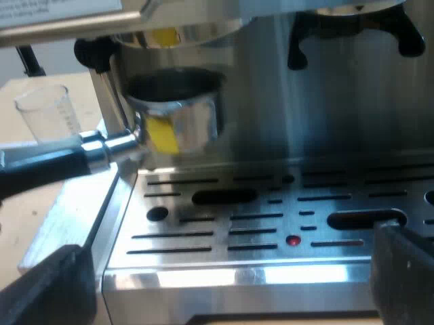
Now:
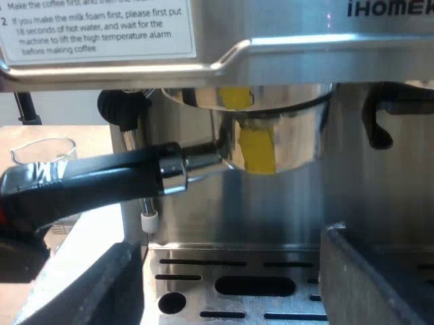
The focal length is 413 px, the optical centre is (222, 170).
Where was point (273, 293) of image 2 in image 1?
[239, 201]
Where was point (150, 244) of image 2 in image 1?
[139, 171]
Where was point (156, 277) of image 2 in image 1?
[145, 195]
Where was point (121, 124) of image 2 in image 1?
[97, 67]
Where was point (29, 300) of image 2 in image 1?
[43, 220]
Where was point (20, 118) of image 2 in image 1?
[25, 72]
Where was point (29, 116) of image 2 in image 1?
[33, 68]
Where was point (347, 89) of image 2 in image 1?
[287, 21]
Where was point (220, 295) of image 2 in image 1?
[195, 205]
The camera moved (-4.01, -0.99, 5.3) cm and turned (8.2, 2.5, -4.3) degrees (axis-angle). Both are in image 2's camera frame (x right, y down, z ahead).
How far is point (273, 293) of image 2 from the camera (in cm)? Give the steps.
In image 1: (239, 201)
Lens distortion: small
Corrected for the turn = (239, 201) rotated by (-8.2, -2.5, 4.3) degrees = (216, 262)
Parallax in x = 216 - 273 = -57 px
Pixels from centre = 216 - 222 = -6 px
Depth = (focal length × move right - pixels from centre × move ahead) / parallax = (413 × (-4.01) - (-6) × 5.3) / (-57) = (-1656.13 - (-31.8)) / (-57) = -1624.33 / (-57) = 28.5 cm
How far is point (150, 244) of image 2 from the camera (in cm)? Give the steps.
In image 1: (139, 171)
Lens distortion: small
Corrected for the turn = (139, 171) rotated by (-8.2, -2.5, 4.3) degrees = (117, 224)
Parallax in x = 117 - 150 = -33 px
Pixels from centre = 117 - 222 = -105 px
Depth = (focal length × move right - pixels from centre × move ahead) / parallax = (413 × (-4.01) - (-105) × 5.3) / (-33) = (-1656.13 - (-556.5)) / (-33) = -1099.63 / (-33) = 33.3 cm
